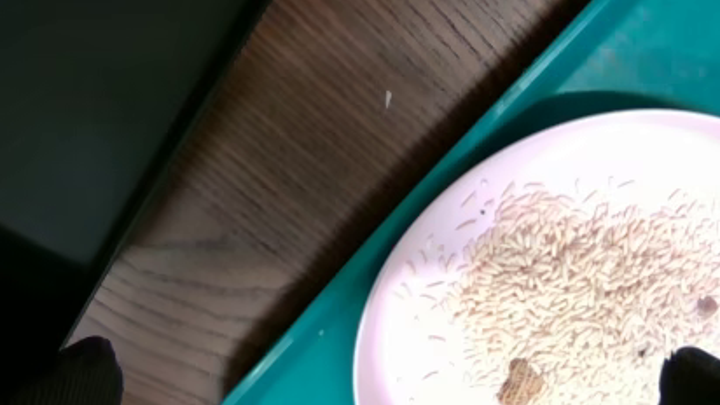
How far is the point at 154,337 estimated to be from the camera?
0.220 metres

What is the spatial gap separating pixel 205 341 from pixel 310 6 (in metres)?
0.129

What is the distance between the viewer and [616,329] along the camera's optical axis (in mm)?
206

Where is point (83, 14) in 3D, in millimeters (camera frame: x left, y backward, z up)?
(85, -177, 58)

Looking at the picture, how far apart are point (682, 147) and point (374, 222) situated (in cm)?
10.7

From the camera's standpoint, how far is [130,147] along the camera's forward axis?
7.55 inches

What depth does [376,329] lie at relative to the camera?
198 mm

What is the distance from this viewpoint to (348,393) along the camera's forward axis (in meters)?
0.226

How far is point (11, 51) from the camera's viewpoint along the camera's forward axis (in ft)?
0.591

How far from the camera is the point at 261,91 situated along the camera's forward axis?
18.8 centimetres

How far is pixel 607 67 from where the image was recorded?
0.603 ft

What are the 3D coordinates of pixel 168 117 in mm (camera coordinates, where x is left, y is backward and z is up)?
(62, -189, 28)

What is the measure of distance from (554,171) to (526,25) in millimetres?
49

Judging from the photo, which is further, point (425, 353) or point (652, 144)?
point (425, 353)

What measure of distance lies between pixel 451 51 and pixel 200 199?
100 mm

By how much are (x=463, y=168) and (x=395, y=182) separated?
0.083ft

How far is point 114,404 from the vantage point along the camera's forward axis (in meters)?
0.101

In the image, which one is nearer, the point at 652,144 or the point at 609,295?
the point at 652,144

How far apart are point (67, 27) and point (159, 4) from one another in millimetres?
30

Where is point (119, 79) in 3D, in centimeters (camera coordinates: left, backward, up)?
(7.7, -18.4, 4.0)
